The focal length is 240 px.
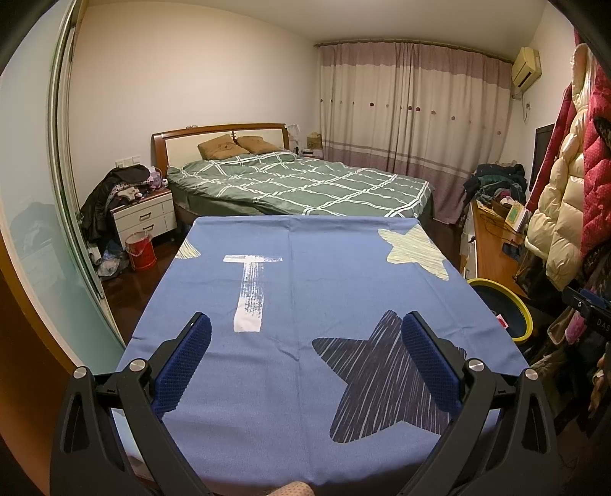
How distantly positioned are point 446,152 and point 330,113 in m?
1.79

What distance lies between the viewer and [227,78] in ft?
6.67

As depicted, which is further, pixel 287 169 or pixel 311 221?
pixel 287 169

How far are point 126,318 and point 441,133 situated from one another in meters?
3.65

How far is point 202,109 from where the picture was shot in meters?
2.00

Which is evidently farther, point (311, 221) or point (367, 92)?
point (367, 92)

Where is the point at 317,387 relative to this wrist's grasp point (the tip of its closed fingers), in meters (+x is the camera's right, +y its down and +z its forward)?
(0.016, 0.117, 0.101)

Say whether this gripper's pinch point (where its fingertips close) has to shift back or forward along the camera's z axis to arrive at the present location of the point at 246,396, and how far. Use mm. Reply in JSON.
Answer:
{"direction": "forward", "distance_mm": 85}

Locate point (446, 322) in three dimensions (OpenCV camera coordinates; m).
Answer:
(0.230, 0.113, 0.315)

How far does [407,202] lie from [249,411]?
1533 millimetres

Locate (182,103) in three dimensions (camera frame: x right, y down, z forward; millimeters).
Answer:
(-1217, -1492, 1798)

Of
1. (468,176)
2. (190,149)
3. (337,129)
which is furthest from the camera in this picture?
(337,129)

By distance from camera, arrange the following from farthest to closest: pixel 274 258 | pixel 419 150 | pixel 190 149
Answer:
pixel 419 150 > pixel 190 149 > pixel 274 258

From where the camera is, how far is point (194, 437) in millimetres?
162

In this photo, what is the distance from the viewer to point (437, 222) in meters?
2.71

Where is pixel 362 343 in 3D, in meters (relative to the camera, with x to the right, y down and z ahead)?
(0.079, 0.122, 0.288)

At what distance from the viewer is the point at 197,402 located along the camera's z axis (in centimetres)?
19.9

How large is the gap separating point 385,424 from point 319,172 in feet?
6.74

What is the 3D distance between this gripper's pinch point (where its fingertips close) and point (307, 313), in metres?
0.21

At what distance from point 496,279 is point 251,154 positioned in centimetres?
233.5

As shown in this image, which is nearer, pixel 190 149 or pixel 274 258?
pixel 274 258

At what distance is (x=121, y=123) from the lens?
1.40 metres

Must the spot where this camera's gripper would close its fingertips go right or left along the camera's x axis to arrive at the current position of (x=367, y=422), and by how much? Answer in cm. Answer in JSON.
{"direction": "right", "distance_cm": 6.7}

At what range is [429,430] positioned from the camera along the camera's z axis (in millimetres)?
171

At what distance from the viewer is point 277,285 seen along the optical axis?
0.39 metres

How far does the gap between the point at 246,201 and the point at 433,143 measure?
2.54 meters

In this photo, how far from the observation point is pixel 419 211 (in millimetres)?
1501
